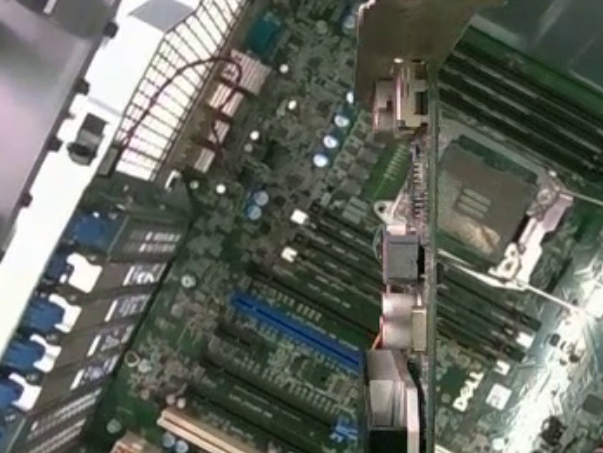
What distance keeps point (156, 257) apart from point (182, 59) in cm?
11.7

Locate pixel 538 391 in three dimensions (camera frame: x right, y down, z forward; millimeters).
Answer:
(141, 98, 391)

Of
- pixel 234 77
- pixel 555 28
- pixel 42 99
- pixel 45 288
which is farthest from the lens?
pixel 42 99

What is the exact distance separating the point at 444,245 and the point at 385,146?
0.223ft

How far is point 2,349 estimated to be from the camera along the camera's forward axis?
27.1 centimetres

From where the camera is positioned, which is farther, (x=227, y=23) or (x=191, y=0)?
(x=227, y=23)

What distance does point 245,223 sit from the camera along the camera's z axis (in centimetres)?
41.3

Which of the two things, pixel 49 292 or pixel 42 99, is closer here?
pixel 49 292

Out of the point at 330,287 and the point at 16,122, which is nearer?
the point at 330,287

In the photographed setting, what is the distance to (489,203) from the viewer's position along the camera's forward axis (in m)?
0.397

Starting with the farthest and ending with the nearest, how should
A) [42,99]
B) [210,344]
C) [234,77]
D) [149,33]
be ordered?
[42,99]
[210,344]
[234,77]
[149,33]

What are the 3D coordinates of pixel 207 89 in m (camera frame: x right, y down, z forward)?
(-0.051, -0.074, 0.385)

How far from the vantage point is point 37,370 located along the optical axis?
31.3cm

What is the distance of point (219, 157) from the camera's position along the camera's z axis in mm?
409

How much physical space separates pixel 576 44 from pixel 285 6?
16.7cm

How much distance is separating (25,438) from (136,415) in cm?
9.9

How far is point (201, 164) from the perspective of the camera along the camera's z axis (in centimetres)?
40.4

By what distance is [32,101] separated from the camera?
1.467 ft

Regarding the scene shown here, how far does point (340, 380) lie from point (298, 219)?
0.100 meters

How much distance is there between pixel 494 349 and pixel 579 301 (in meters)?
0.058

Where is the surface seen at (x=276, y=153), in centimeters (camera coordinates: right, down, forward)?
(-1.4, -4.2, 41.2)

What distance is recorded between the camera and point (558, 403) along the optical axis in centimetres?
38.9

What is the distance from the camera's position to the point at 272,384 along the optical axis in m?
0.407
